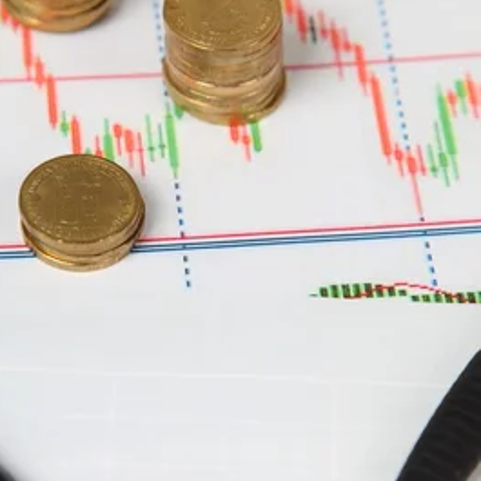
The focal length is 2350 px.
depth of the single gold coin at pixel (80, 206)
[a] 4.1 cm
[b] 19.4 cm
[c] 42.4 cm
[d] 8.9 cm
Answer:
c
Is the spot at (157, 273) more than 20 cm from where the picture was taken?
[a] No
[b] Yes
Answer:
b
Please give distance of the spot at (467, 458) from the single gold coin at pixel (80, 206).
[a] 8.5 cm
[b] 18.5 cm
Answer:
a
